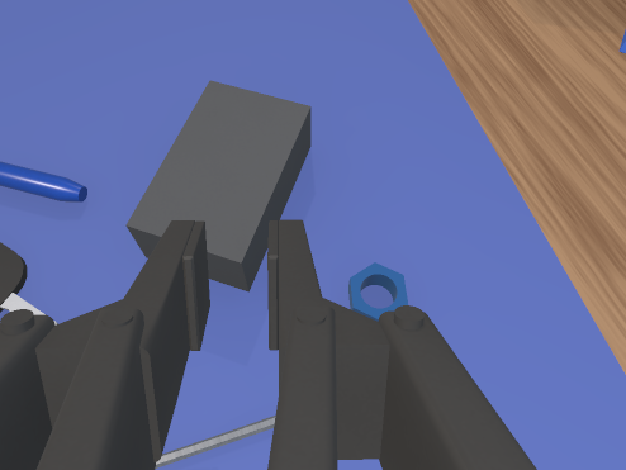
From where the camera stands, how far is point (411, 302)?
0.166 metres

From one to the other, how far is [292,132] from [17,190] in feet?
0.328

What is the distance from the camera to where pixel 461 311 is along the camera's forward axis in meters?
0.165

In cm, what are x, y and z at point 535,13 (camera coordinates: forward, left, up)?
(22.6, -9.3, 9.3)

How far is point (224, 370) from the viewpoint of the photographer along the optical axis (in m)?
0.156

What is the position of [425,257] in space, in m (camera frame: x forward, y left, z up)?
(0.173, -0.036, -0.007)

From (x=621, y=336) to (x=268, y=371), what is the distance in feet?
0.342

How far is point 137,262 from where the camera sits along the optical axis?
172 mm

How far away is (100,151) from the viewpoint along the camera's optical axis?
192 mm

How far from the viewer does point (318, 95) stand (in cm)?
20.4

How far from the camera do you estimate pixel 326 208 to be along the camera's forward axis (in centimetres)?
18.1

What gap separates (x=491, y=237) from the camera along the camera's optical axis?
17.7cm

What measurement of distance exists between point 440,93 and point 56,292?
153mm

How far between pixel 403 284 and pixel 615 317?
65mm
